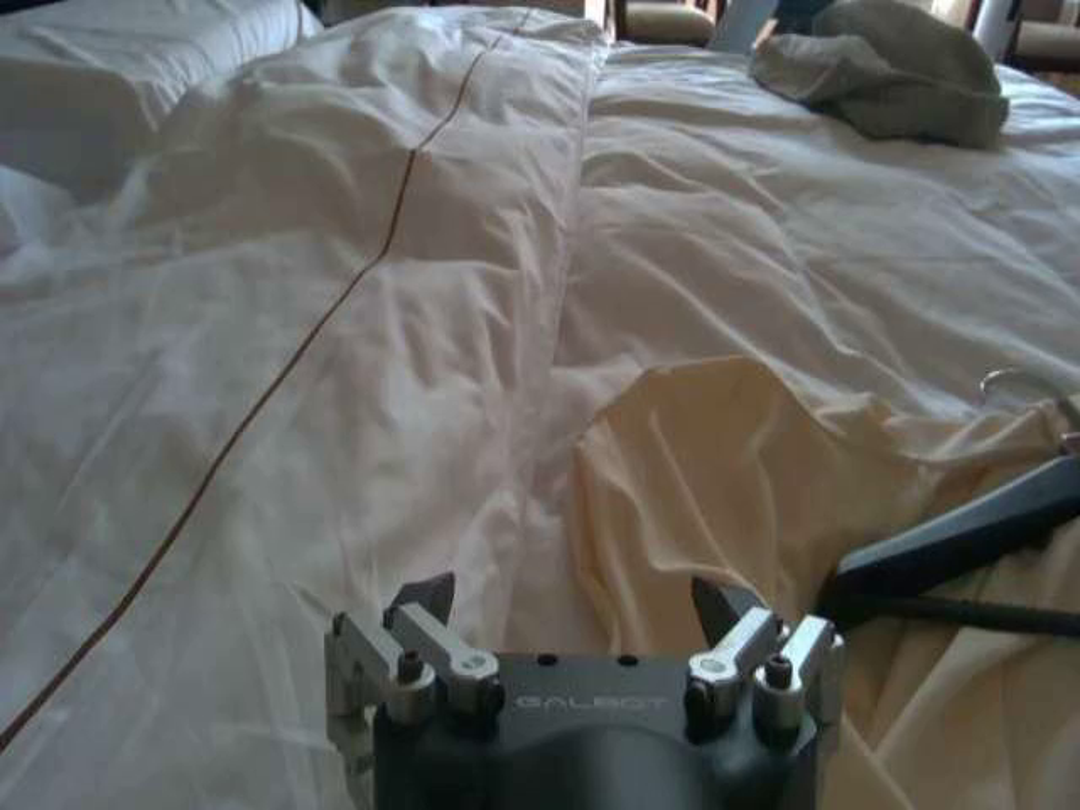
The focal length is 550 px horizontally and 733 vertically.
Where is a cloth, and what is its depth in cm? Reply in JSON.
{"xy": [883, 66], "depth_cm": 99.6}
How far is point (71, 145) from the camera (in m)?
0.73
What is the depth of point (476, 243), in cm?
49.1
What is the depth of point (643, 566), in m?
0.31
